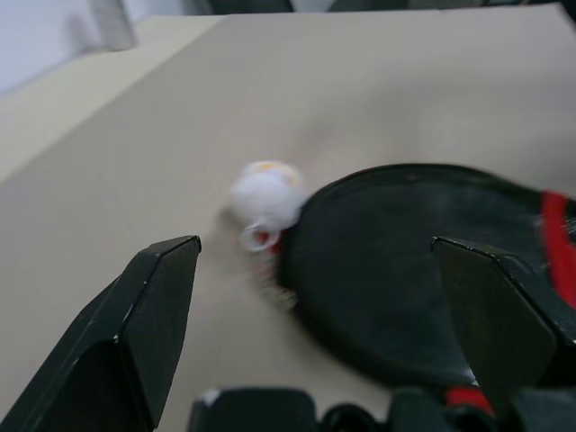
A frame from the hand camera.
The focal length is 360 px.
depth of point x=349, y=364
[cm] Along the camera's viewing axis, point x=349, y=364 is 18.3cm out.
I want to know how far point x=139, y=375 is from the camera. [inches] The camera is separated from point x=139, y=375 by 2.4in.
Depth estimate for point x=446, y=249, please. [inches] The distance between the lens and point x=446, y=249 is 3.8in.
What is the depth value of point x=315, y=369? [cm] Looking through the camera, point x=315, y=369 is about 18.7cm away.
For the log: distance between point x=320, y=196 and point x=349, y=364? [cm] Measured in 3D, the distance from point x=320, y=196 to point x=349, y=364 is 11.7cm.
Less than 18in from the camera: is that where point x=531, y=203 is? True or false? true
